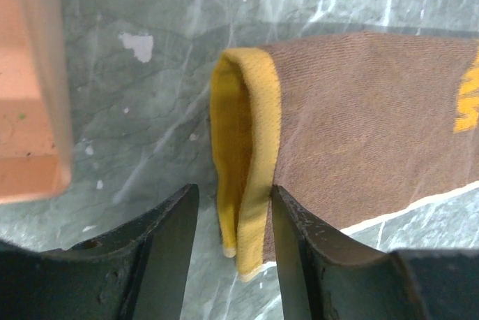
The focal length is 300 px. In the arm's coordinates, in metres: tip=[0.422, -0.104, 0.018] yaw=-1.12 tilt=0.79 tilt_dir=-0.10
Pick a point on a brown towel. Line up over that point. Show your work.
Brown towel: at (369, 119)
Going straight down, the gripper lands at: (230, 187)
Error right in the picture ≈ 0.096 m
Error up in the picture ≈ 0.030 m
Picture right, in the arm's axes = (cos(yaw), sin(yaw)) = (cos(-1.12), sin(-1.12)) = (0.436, -0.900)
Picture up, in the arm's axes = (-sin(yaw), cos(yaw)) = (0.900, 0.436)
Move = error right × picture right + error up × picture up = 0.096 × (0.436, -0.900) + 0.030 × (0.900, 0.436) = (0.069, -0.073) m
Goal = tip + move = (0.422, -0.104) + (0.069, -0.073) = (0.491, -0.177) m
Distance to move = √(0.069² + (-0.073)²) = 0.100 m
Lined up before the move (within 0.02 m)? 0.100 ≥ 0.02, so no
